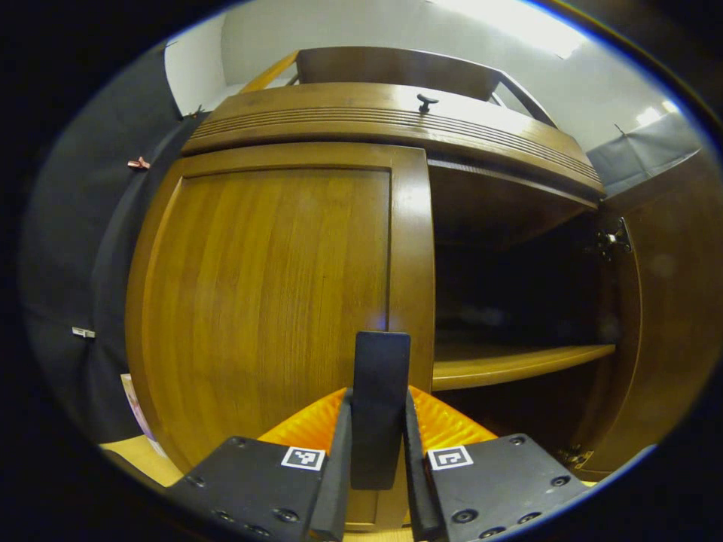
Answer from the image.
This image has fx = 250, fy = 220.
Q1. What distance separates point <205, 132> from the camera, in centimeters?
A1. Somewhere near 20.1 cm.

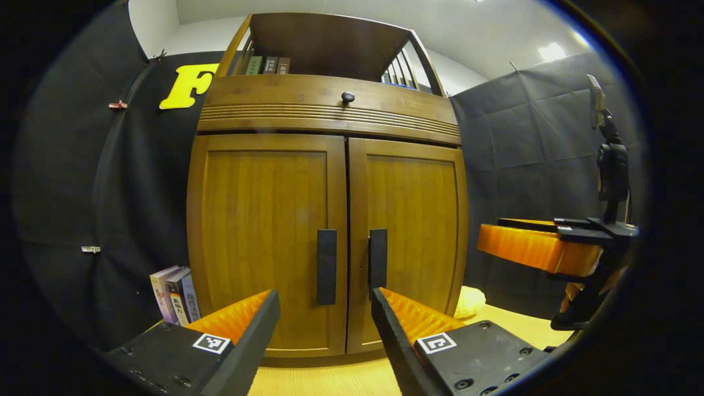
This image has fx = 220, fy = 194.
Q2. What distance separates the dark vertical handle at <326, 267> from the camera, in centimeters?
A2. Somewhere near 32.4 cm.

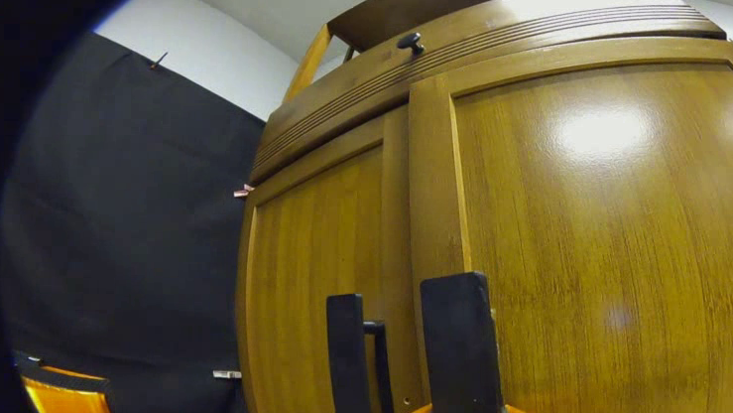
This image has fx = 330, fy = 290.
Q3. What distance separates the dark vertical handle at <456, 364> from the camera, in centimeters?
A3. Somewhere near 10.4 cm.

